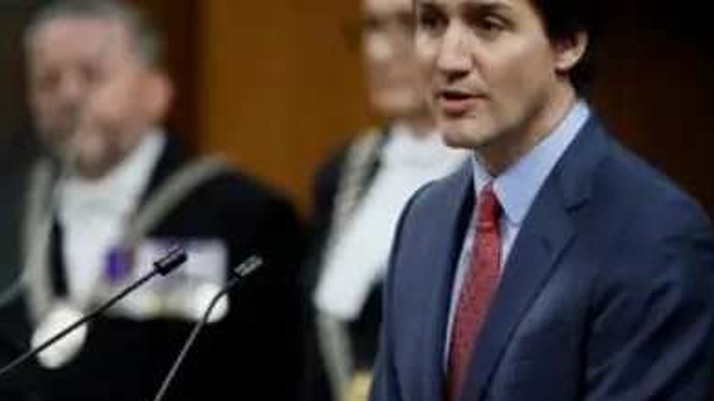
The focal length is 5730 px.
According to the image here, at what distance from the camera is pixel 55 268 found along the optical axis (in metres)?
10.4

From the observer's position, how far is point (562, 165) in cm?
657

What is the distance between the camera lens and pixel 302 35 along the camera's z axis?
12249mm

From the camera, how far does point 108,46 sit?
10498 millimetres

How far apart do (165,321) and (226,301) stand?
0.12 meters

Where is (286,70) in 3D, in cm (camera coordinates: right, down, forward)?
(-15, -28, 1230)

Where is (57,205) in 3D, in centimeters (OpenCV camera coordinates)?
(-55, 1, 1057)

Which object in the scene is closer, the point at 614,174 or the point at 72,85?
the point at 614,174

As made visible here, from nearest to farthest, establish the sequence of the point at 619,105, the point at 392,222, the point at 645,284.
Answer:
the point at 645,284 < the point at 392,222 < the point at 619,105

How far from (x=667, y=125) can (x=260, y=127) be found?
104 cm

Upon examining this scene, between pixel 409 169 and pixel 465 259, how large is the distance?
9.29ft

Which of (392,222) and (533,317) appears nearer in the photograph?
(533,317)

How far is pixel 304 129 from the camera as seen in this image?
12281 millimetres

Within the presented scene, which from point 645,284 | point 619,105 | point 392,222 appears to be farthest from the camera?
point 619,105

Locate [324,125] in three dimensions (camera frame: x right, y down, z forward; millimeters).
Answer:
(-69, -161, 12249)

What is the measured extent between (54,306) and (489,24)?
12.5 ft

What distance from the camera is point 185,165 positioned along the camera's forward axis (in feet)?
33.9

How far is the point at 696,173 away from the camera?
11705mm

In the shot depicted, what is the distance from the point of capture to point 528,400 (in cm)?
636

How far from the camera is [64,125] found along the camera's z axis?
10530 mm

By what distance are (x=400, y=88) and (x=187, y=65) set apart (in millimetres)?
3344

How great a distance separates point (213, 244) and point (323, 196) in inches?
11.0

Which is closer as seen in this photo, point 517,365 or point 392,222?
point 517,365
